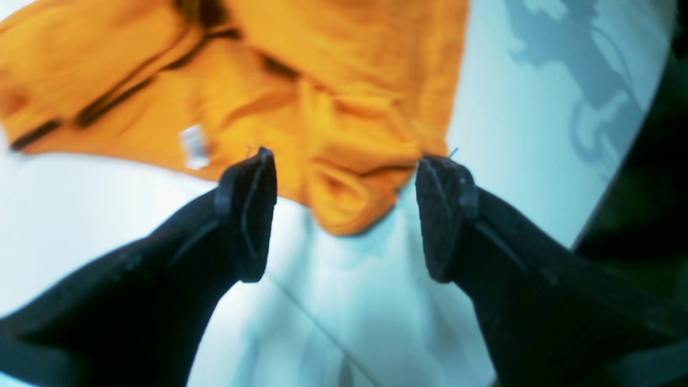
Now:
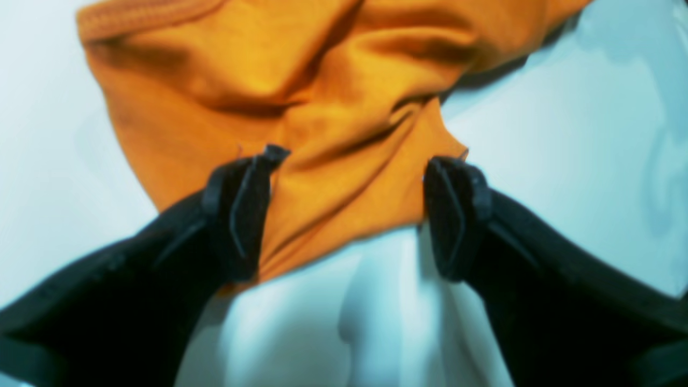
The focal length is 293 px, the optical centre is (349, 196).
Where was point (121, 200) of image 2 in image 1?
out of view
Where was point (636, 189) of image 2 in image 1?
hidden
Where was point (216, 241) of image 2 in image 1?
on the gripper
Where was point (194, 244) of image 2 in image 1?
on the gripper
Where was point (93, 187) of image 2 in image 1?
out of view
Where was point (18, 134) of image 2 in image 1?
out of view
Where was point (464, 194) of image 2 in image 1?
on the gripper
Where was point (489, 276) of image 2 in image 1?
on the gripper
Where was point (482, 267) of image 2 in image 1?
on the gripper
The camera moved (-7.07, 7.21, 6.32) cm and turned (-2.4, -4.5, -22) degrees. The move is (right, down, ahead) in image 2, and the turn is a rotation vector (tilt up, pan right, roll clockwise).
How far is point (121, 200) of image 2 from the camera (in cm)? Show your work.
In image 1: out of view, so can't triangulate
Depth by eye ≈ 11.3 cm
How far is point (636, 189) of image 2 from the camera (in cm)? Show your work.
In image 1: hidden, so can't triangulate
Depth by eye ≈ 15.8 cm
